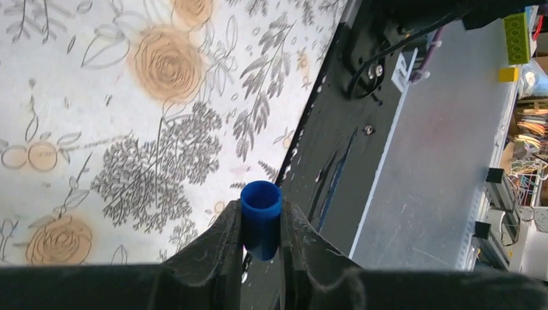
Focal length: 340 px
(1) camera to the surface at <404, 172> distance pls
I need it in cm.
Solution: 39.1 cm.
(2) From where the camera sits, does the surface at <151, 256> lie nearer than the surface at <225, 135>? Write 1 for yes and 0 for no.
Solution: 1
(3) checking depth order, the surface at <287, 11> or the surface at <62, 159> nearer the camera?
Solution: The surface at <62, 159>.
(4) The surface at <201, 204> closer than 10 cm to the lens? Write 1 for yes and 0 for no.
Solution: 0
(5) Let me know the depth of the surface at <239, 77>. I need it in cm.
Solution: 21.9 cm.
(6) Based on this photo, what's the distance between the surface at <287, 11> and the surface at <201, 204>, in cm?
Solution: 15.0 cm.
